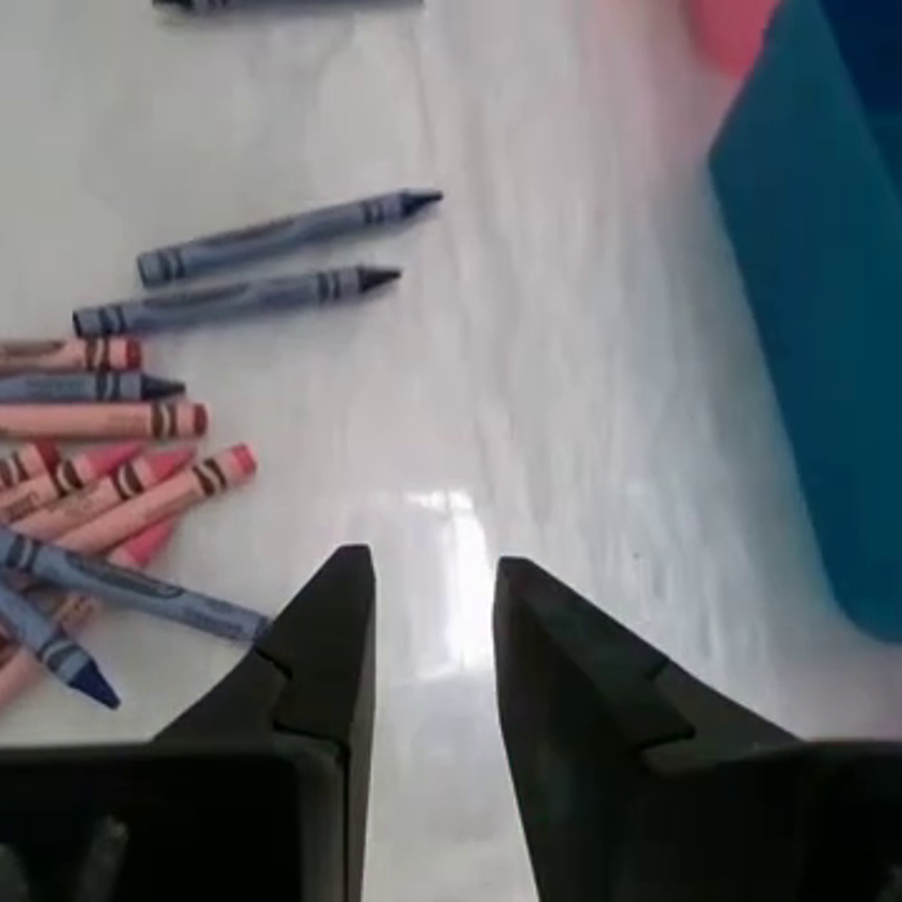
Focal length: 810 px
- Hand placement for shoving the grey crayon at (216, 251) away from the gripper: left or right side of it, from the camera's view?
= right
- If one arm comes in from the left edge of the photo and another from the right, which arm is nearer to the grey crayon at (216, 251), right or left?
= left
